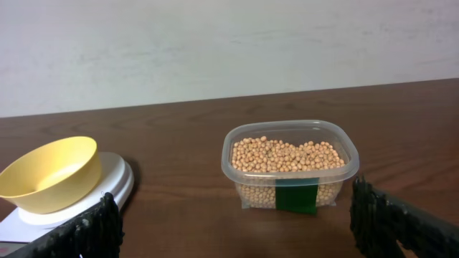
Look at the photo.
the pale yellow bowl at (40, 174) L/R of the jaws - left
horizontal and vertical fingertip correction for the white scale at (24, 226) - left: 259 mm / down: 165 mm
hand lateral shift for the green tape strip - right: 79 mm
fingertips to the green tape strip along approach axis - 142 mm
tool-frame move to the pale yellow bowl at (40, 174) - left: 270 mm / down: 127 mm / forward: 200 mm
